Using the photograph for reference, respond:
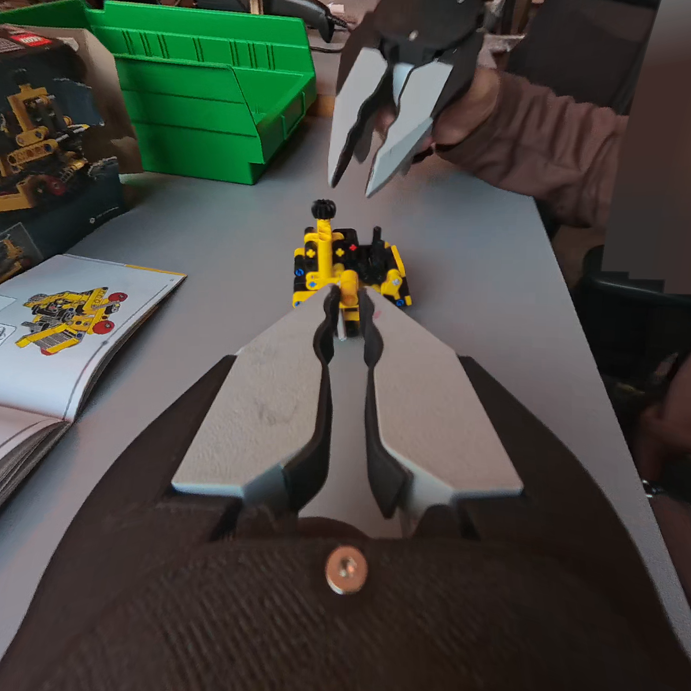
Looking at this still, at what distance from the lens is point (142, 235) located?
0.29 m

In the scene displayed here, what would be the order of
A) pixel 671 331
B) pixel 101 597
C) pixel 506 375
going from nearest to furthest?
pixel 101 597 < pixel 506 375 < pixel 671 331

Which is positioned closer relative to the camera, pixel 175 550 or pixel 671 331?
pixel 175 550

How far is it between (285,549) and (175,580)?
0.049ft

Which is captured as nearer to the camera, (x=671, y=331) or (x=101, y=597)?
(x=101, y=597)

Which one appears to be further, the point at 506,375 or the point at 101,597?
the point at 506,375

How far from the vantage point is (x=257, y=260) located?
0.28 m

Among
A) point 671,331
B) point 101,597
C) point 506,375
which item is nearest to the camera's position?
point 101,597

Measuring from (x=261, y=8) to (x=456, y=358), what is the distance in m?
0.62

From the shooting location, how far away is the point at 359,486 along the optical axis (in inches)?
6.89

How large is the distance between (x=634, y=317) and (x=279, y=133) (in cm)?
42.5

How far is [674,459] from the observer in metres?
0.22

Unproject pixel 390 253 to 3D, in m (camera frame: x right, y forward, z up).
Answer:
(0.028, 0.214, 0.058)

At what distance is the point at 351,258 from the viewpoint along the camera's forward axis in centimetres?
20.6

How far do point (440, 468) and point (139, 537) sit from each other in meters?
0.05

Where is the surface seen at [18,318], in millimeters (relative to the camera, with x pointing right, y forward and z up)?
(-191, 211, 17)

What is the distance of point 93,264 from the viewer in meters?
0.26

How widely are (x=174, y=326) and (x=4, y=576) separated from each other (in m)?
0.13

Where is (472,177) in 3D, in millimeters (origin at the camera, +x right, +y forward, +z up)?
(141, 375, 186)

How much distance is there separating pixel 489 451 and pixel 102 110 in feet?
1.21

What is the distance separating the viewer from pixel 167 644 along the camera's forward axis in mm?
46

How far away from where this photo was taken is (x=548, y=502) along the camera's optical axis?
63mm

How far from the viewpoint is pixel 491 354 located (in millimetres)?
227
